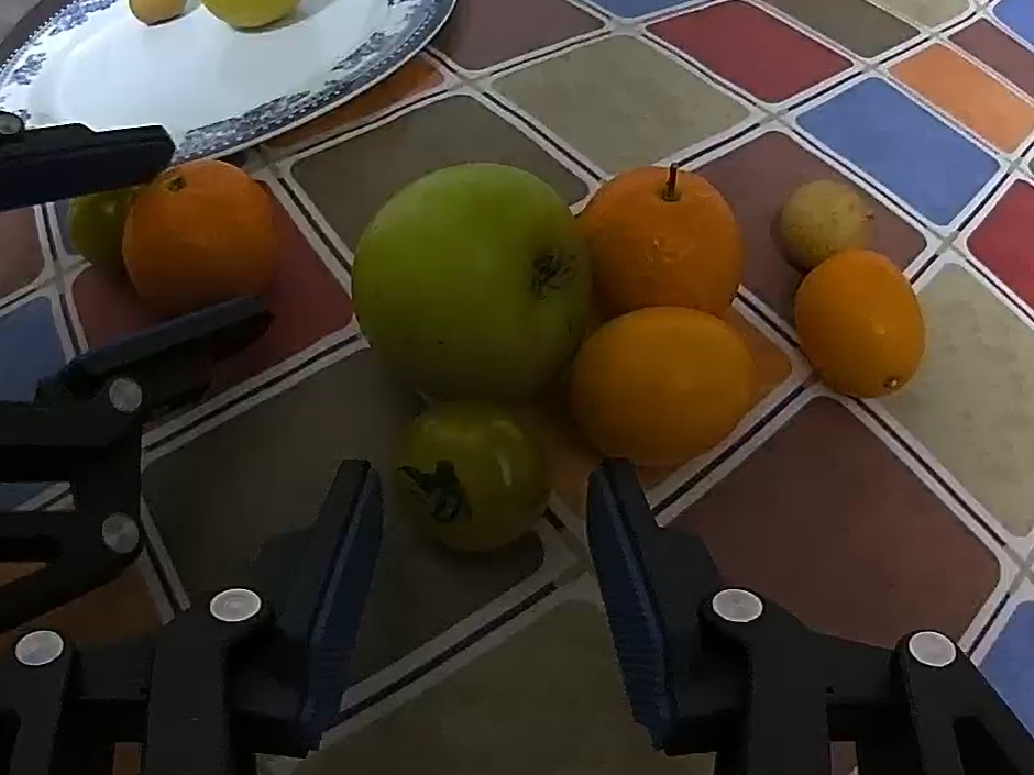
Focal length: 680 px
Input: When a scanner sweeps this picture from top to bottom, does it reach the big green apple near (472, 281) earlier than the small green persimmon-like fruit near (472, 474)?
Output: yes
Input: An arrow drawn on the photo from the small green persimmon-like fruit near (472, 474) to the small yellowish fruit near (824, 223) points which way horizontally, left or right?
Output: right
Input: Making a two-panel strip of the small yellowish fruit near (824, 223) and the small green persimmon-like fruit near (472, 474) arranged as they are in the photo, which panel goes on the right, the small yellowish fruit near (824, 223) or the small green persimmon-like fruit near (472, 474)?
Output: the small yellowish fruit
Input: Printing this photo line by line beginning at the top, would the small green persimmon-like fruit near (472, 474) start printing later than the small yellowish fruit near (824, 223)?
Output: yes
